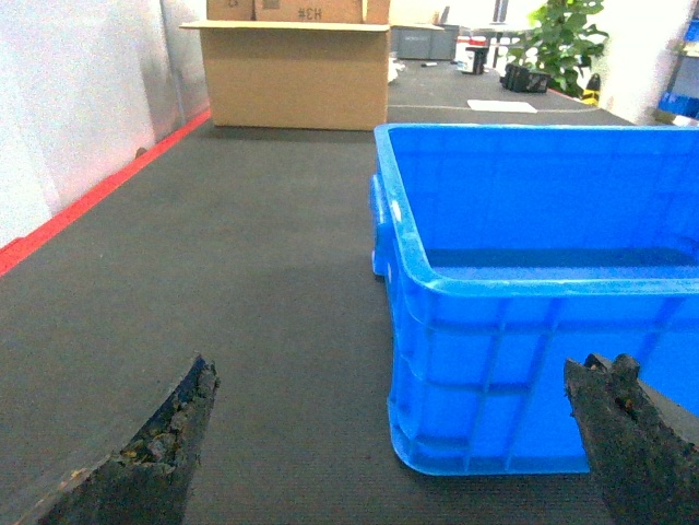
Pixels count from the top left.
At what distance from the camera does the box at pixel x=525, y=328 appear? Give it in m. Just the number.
0.252
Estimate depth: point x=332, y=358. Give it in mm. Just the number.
434
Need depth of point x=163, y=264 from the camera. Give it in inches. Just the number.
23.2
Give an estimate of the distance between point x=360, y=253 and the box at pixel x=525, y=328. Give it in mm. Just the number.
381
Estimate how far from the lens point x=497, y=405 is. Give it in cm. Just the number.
28.6
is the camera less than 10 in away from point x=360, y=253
No
